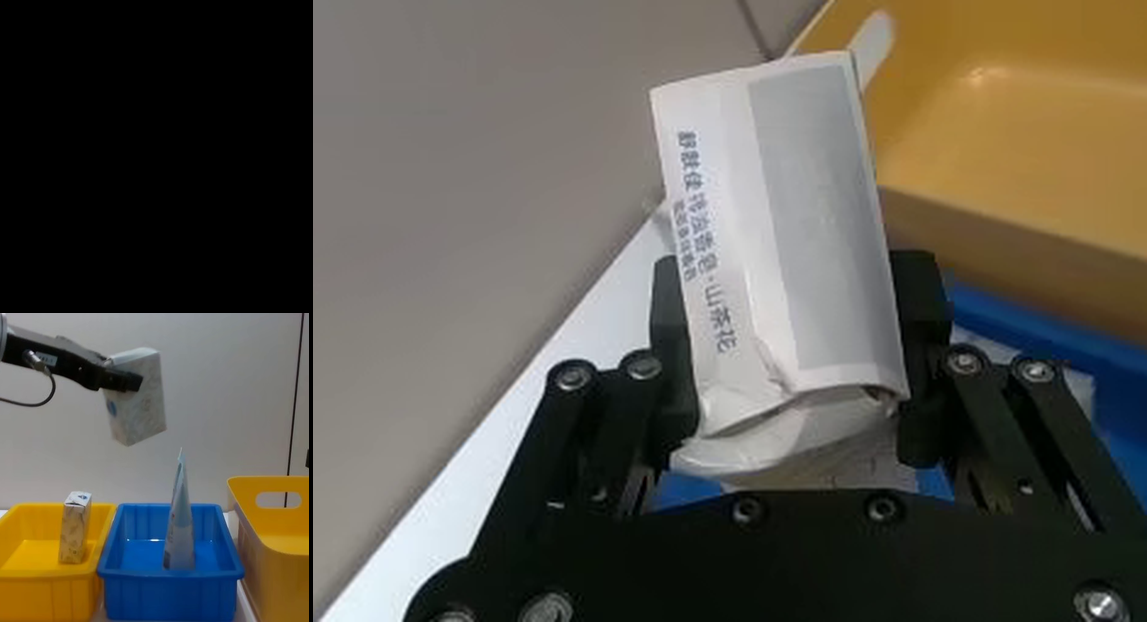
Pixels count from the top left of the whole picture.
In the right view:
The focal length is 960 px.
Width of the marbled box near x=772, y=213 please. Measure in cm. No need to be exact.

3 cm

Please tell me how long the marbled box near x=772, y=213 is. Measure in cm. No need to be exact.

6 cm

